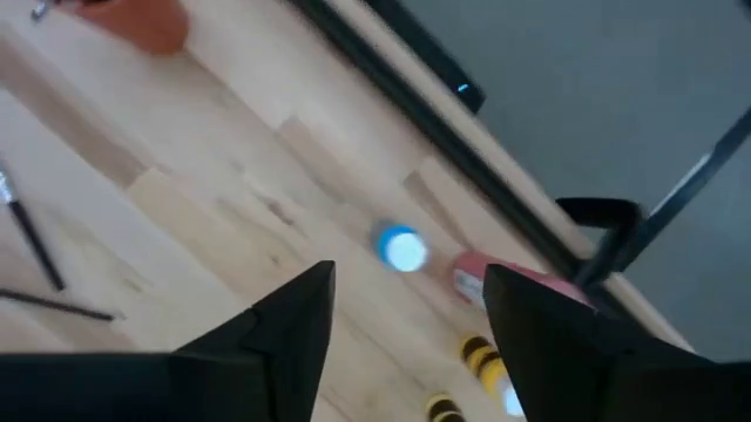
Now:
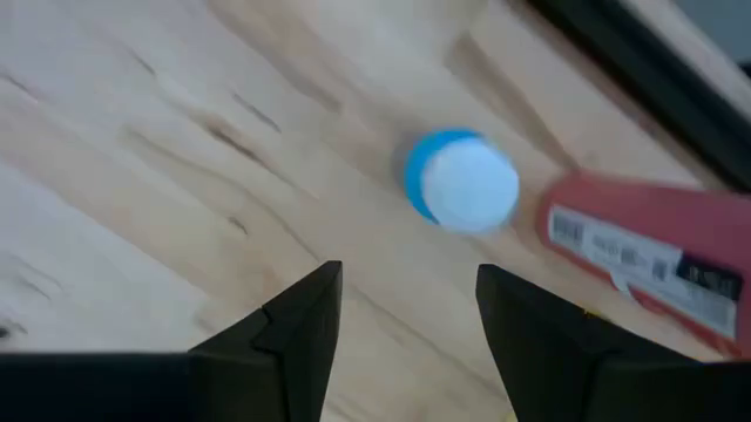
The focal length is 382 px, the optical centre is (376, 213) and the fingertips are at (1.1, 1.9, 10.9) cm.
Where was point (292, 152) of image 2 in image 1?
[313, 224]
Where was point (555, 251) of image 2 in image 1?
[457, 293]
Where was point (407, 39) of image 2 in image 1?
[384, 170]
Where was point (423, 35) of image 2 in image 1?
[392, 169]
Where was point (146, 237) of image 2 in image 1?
[216, 263]
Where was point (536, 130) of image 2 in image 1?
[450, 226]
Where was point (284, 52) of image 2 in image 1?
[318, 169]
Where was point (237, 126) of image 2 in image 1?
[284, 205]
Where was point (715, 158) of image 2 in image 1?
[546, 253]
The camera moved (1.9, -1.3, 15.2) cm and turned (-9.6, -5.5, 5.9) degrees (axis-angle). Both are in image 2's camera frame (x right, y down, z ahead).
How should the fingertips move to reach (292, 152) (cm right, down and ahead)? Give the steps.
Match in image 1: (313, 224)
Lens distortion: small
Without the rotation = (313, 224) rotated by (9.6, 5.5, -5.9) degrees = (348, 164)
Disparity in x = 348 − 292 = 56 px
Pixels from centre = 348 − 376 = -28 px
Depth = (focal length × move right − pixels from centre × move ahead) / disparity = (382 × 1.9 − (-28) × 15.2) / 56 = (725.8 − (-425.6)) / 56 = 1151.4 / 56 = 20.6 cm
Right of the camera = (x − centre x) × depth / focal length = (292 − 376) × 20.6 / 382 = -4.5 cm
Down from the camera = (y − centre y) × depth / focal length = (152 − 213) × 20.6 / 382 = -3.3 cm
Offset = (right, down, depth) − fingertips = (-4.5, -3.3, 20.6) − (1.1, 1.9, 10.9) = (-5.6, -5.2, 9.7) cm
Would closing now pinch that exact spot? no
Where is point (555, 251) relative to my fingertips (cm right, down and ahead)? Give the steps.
Match in image 1: (457, 293)
Lens distortion: small
Without the rotation = (457, 293) rotated by (9.6, 5.5, -5.9) degrees = (499, 218)
Disparity in x = 499 − 555 = -56 px
Pixels from centre = 499 − 376 = 123 px
Depth = (focal length × move right − pixels from centre × move ahead) / disparity = (382 × 1.9 − 123 × 15.2) / (-56) = (725.8 − 1869.6) / (-56) = -1143.8 / (-56) = 20.4 cm
Right of the camera ≈ 9.7 cm
Down from the camera ≈ 2.1 cm
Offset = (right, down, depth) − fingertips = (9.7, 2.1, 20.4) − (1.1, 1.9, 10.9) = (8.6, 0.2, 9.5) cm
Would closing now pinch that exact spot? no
